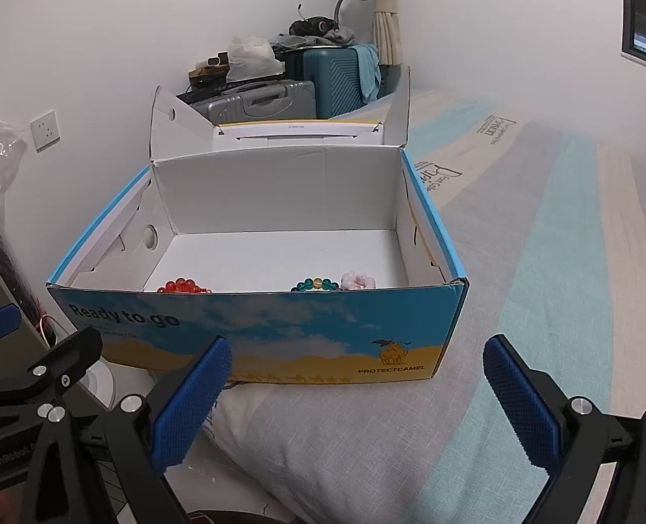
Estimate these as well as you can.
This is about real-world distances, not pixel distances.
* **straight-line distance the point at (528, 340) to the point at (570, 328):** 62mm
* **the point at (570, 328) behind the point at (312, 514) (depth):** 52mm
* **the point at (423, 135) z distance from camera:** 810mm
